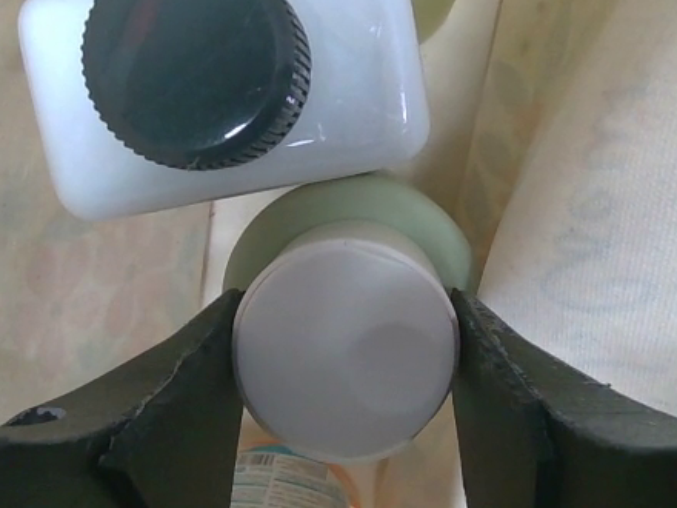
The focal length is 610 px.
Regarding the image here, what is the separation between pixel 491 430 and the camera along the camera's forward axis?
0.104 m

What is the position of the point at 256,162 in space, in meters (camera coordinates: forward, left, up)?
(0.109, 0.015, 0.017)

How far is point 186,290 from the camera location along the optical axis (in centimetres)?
26.5

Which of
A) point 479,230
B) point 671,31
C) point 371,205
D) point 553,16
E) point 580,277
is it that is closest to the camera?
point 671,31

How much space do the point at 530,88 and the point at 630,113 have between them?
132 mm

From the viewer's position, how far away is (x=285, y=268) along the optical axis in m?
0.121

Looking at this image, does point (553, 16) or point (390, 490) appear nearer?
point (553, 16)

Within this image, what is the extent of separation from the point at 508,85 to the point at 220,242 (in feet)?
0.470

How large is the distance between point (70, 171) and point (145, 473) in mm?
64

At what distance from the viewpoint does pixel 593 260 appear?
4.74 inches

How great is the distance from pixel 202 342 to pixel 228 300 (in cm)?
2.7

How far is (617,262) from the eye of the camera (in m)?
0.117

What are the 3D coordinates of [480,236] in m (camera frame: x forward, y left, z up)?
(0.249, -0.059, 0.007)

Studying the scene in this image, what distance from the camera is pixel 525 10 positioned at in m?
0.229

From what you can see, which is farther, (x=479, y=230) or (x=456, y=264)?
(x=479, y=230)

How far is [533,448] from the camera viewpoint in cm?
8.0

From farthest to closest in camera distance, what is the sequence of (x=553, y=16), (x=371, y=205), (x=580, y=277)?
(x=553, y=16) → (x=371, y=205) → (x=580, y=277)

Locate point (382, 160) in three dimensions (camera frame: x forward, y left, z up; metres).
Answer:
(0.112, -0.008, 0.017)

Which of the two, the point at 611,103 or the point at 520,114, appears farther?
the point at 520,114

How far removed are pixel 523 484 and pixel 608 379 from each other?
0.194 ft

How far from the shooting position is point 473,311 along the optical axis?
12.5 cm

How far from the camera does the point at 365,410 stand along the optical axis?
0.125 metres

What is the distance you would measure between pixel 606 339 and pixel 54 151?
0.388 ft
